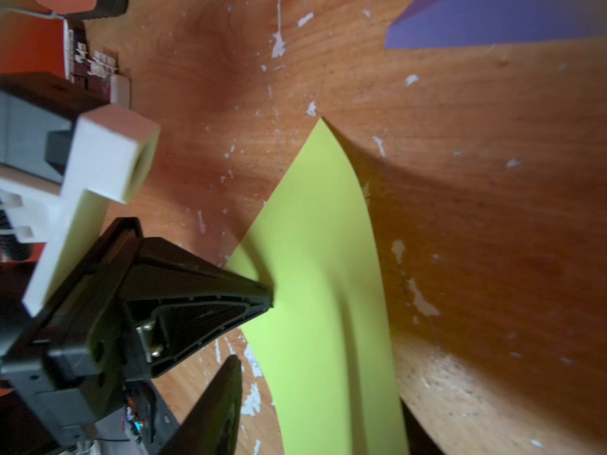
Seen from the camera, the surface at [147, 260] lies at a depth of 0.142 metres.
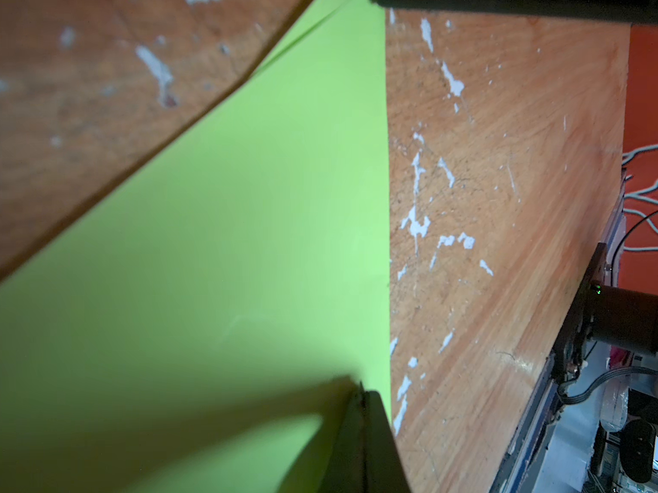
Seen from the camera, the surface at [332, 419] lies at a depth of 0.089 metres.
